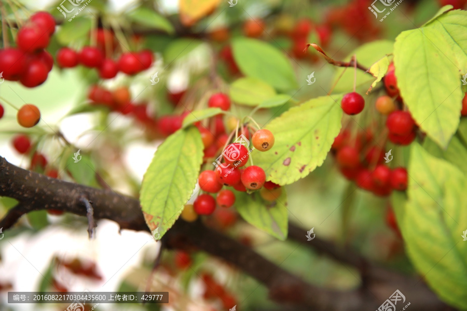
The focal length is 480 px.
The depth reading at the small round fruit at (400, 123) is 15.1 cm.
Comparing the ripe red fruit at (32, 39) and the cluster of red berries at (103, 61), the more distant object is the cluster of red berries.
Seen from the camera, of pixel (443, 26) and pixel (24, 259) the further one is pixel (24, 259).
